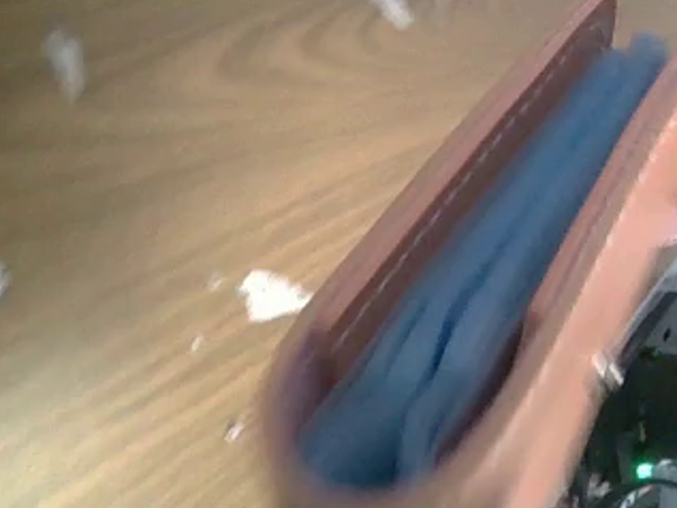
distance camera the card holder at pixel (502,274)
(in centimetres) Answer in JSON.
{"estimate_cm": 9.6}
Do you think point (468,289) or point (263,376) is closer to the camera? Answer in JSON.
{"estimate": "point (468,289)"}
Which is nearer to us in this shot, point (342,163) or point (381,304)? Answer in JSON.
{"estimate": "point (381,304)"}
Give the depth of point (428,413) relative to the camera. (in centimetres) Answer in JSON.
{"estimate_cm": 8.5}
